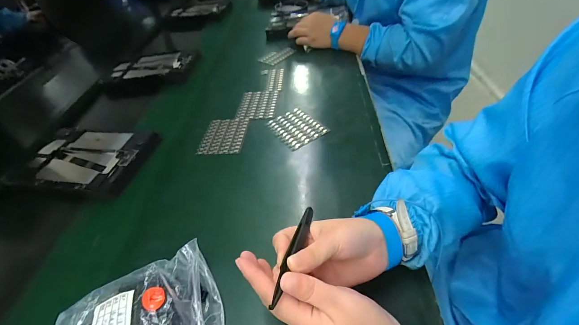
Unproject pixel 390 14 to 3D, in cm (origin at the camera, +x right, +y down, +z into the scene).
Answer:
(21.6, -31.7, 58.6)

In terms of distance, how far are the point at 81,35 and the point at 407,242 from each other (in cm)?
190.5

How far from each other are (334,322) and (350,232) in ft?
0.26

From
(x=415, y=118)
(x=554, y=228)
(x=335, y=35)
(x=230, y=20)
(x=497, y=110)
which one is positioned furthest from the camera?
(x=230, y=20)

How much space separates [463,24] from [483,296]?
19.51 inches

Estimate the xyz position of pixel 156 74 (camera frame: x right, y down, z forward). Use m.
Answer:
(-0.326, -0.215, 0.666)

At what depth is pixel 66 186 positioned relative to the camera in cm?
43.3

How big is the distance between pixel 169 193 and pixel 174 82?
1.213 ft

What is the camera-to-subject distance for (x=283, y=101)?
1.900ft

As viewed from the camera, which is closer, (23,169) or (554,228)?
(554,228)

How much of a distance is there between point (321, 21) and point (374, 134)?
356 mm

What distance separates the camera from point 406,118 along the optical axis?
72.2 cm

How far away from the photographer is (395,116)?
2.366 feet

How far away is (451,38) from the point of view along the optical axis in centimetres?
54.5

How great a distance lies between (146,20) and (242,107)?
1.23 m

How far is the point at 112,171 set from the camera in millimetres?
444

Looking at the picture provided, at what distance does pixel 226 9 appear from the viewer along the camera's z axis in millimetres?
1001

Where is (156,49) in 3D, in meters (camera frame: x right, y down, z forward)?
(-0.785, -0.664, 1.601)

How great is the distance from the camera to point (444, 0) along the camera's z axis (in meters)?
0.48

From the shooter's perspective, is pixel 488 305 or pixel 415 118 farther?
pixel 415 118

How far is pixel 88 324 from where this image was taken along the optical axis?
270mm

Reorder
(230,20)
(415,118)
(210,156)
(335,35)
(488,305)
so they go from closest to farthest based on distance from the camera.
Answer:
1. (488,305)
2. (210,156)
3. (335,35)
4. (415,118)
5. (230,20)

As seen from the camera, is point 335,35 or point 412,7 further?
point 335,35
